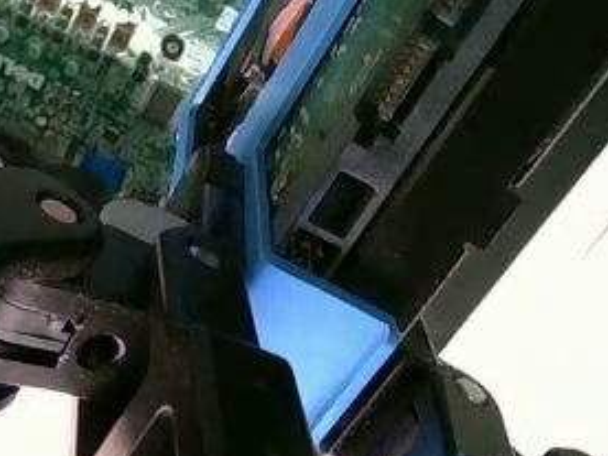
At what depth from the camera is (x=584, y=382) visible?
0.54 metres

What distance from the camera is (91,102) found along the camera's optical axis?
42.9cm

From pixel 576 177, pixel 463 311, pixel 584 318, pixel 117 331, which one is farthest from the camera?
pixel 584 318

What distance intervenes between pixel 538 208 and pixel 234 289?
196 millimetres

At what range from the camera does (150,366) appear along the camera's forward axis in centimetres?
10.2

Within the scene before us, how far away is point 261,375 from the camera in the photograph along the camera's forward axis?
0.09 metres

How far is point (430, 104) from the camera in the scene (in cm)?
13.1

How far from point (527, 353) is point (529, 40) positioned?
0.43 m

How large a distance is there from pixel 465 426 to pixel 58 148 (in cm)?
35.7

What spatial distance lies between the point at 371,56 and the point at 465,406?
56 millimetres

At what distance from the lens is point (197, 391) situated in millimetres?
87

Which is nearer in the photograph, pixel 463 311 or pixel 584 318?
pixel 463 311

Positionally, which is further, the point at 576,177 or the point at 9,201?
the point at 576,177

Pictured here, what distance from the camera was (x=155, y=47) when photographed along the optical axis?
41.9 centimetres

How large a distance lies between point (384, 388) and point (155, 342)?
0.04 meters

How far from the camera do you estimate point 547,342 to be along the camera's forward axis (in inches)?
20.78

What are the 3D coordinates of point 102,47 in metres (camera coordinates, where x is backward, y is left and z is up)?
(-0.417, 0.096, 0.086)

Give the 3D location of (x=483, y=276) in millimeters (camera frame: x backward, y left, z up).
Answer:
(-303, -61, -17)

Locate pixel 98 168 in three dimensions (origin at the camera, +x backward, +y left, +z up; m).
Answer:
(-0.434, 0.103, 0.030)

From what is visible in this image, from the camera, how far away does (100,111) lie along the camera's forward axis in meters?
0.43

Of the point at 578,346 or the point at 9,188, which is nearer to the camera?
the point at 9,188

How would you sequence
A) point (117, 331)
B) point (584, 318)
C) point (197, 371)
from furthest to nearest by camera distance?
1. point (584, 318)
2. point (117, 331)
3. point (197, 371)

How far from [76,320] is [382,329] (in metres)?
0.05
